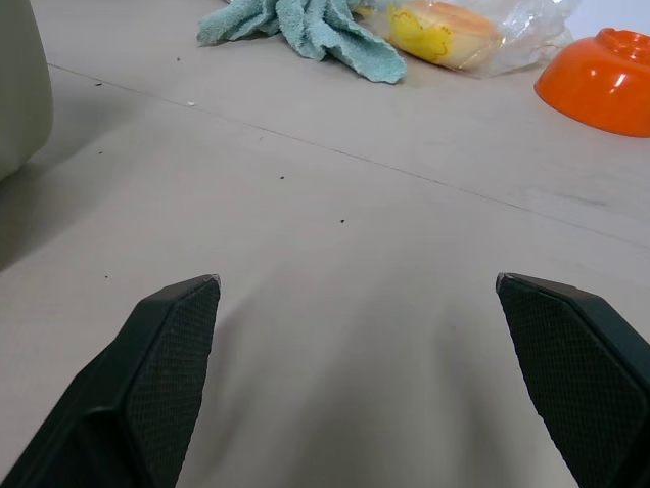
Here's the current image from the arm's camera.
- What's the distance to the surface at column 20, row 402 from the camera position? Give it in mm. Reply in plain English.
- Seen from the camera, the surface at column 20, row 402 lies at a depth of 109 mm.
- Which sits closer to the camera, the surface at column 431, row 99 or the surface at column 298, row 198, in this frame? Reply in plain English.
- Weighing the surface at column 431, row 99 against the surface at column 298, row 198 for camera distance, the nearer is the surface at column 298, row 198.
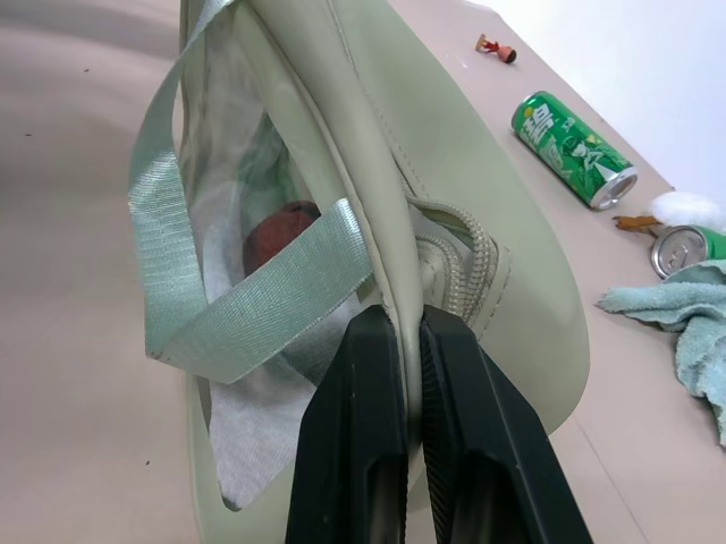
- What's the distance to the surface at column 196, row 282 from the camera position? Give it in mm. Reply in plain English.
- Seen from the camera, the surface at column 196, row 282 lies at a depth of 150 mm.
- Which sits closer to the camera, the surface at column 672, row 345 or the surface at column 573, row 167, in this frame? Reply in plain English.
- Weighing the surface at column 672, row 345 against the surface at column 573, row 167 for camera distance, the nearer is the surface at column 672, row 345.
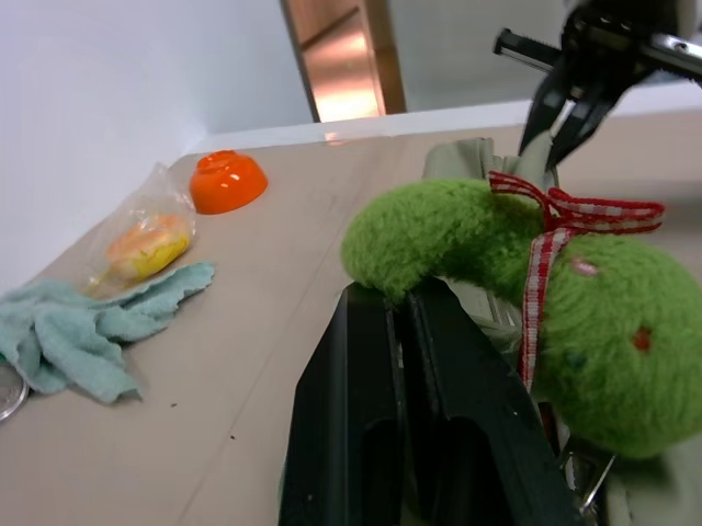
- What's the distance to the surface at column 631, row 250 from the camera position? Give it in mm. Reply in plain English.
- Seen from the camera, the surface at column 631, row 250 lies at a depth of 73 mm.
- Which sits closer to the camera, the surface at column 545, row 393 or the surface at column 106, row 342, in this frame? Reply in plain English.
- Weighing the surface at column 545, row 393 against the surface at column 106, row 342 for camera distance, the nearer is the surface at column 545, row 393.
